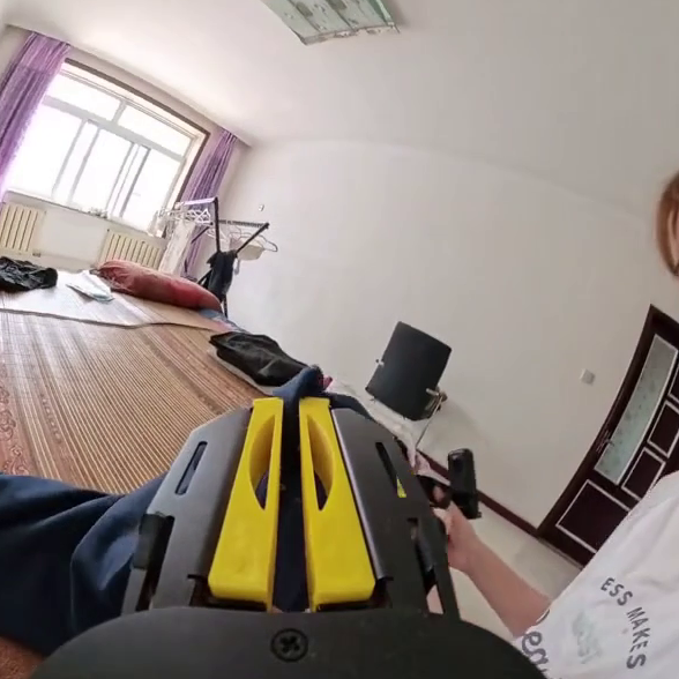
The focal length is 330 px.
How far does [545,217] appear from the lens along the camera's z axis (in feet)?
10.69

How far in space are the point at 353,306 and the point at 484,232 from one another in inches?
71.55

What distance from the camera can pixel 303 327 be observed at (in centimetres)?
448.4

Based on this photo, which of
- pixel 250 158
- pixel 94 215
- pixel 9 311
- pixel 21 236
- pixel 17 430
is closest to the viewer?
pixel 17 430

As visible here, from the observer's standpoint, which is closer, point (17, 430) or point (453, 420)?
point (17, 430)

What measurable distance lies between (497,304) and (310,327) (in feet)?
7.77

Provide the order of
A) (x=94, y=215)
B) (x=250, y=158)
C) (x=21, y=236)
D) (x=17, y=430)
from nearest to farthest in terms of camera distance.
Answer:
(x=17, y=430) → (x=21, y=236) → (x=94, y=215) → (x=250, y=158)

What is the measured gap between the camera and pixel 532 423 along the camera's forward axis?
3.26m

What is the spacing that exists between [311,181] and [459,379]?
342.2 cm

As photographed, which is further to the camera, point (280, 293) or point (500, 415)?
point (280, 293)

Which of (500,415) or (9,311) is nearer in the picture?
(9,311)

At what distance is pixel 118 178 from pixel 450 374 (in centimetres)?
546.4

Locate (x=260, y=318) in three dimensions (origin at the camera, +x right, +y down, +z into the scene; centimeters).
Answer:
(-117.5, -34.2, 481.9)

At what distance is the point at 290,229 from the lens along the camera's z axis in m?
4.71

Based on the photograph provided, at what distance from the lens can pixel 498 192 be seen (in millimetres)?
3491

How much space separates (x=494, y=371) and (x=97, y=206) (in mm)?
5853

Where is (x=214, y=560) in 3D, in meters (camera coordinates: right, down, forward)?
(-0.026, 0.048, 0.056)

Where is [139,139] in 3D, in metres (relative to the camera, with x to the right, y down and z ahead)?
(-2.917, -3.299, 4.025)

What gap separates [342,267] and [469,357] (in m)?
1.94

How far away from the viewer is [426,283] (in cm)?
384.5

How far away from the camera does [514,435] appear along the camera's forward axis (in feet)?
10.96

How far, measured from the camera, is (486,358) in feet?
11.62

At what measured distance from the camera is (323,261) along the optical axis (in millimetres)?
4425
